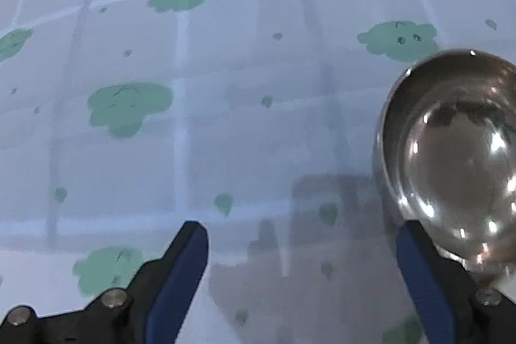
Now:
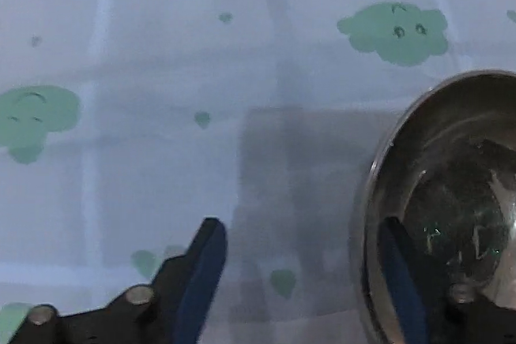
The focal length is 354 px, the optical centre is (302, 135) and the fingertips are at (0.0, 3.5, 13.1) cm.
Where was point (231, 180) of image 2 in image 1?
[288, 142]
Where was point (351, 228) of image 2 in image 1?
[375, 170]
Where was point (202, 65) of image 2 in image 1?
[263, 67]
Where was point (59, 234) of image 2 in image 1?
[154, 188]
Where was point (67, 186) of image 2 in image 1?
[162, 151]
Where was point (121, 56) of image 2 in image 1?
[200, 62]
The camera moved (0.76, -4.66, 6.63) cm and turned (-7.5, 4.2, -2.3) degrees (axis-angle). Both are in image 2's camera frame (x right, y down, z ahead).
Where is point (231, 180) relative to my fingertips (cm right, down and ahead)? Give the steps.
In image 1: (288, 142)
Lens distortion: small
Without the rotation = (288, 142) rotated by (7.5, -4.2, 2.3) degrees = (262, 94)
Parallax in y = 94 - 180 = -86 px
Pixels from centre = 94 - 135 = -41 px
Depth = (focal length · move down - pixels from centre · move ahead) / parallax = (354 · (-4.66) - (-41) · 6.63) / (-86) = (-1649.64 - (-271.83)) / (-86) = -1377.81 / (-86) = 16.0 cm
Right of the camera = (x - centre x) · depth / focal length = (231 - 302) · 16.0 / 354 = -3.2 cm
Down from the camera = (y - centre y) · depth / focal length = (180 - 135) · 16.0 / 354 = 2.0 cm
Offset = (right, down, depth) - fingertips = (-3.2, 2.0, 16.0) - (0.0, 3.5, 13.1) = (-3.2, -1.5, 2.9) cm
Would the fingertips close on that exact spot? no
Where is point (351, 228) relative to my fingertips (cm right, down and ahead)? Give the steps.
In image 1: (375, 170)
Lens distortion: small
Without the rotation = (375, 170) rotated by (7.5, -4.2, 2.3) degrees = (347, 126)
Parallax in y = 126 - 228 = -102 px
Pixels from centre = 126 - 135 = -9 px
Depth = (focal length · move down - pixels from centre · move ahead) / parallax = (354 · (-4.66) - (-9) · 6.63) / (-102) = (-1649.64 - (-59.67)) / (-102) = -1589.97 / (-102) = 15.6 cm
Right of the camera = (x - centre x) · depth / focal length = (351 - 302) · 15.6 / 354 = 2.2 cm
Down from the camera = (y - centre y) · depth / focal length = (228 - 135) · 15.6 / 354 = 4.1 cm
Offset = (right, down, depth) - fingertips = (2.2, 4.1, 15.6) - (0.0, 3.5, 13.1) = (2.2, 0.6, 2.5) cm
Would the fingertips close on that exact spot? no
